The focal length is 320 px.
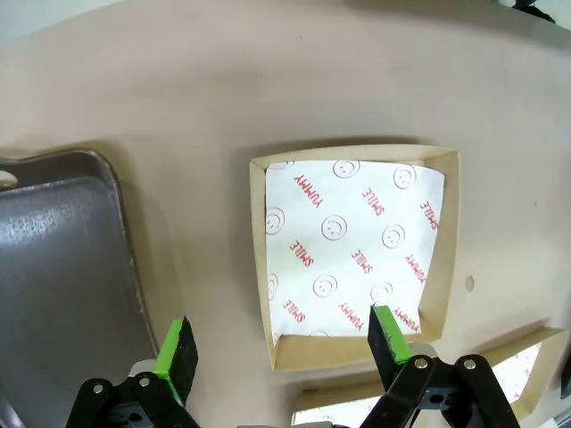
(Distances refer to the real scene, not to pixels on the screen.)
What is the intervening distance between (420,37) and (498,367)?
33.6 centimetres

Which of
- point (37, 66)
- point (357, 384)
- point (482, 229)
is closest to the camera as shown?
point (37, 66)

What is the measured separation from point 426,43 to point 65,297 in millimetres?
335

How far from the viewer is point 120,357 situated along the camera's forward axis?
0.226m

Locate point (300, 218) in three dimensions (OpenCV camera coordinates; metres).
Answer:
(0.010, 0.000, 0.214)

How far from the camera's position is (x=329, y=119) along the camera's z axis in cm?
20.1

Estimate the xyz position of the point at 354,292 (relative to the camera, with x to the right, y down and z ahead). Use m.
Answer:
(0.052, 0.055, 0.231)

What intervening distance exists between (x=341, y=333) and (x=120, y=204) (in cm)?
18.2

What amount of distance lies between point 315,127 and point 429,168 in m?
0.086

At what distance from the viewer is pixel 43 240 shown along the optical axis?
199mm

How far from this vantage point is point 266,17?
0.183 m

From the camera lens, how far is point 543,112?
21.1cm

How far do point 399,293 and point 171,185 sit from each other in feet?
0.603

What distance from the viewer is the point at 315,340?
23.2 centimetres

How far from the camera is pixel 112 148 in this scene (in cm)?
19.3

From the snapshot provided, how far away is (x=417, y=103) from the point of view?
0.203m

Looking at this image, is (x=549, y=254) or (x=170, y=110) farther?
(x=549, y=254)

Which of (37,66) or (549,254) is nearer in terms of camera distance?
(37,66)

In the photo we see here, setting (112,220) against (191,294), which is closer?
(112,220)

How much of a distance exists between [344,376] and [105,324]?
0.202m

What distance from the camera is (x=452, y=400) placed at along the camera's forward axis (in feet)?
0.274

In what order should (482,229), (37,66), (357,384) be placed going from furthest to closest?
(357,384)
(482,229)
(37,66)

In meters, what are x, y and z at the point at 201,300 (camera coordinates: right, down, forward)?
(-0.060, 0.059, 0.223)
